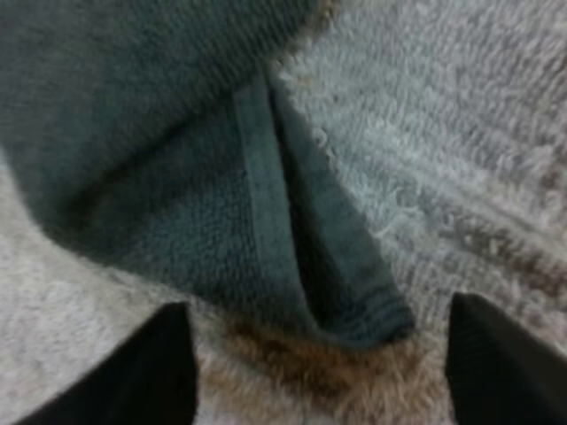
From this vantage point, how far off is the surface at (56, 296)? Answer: 17 centimetres
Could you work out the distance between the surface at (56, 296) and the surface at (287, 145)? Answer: 9 centimetres
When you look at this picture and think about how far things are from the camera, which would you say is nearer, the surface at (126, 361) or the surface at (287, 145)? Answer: the surface at (126, 361)
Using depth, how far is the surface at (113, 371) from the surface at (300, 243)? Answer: 7 centimetres
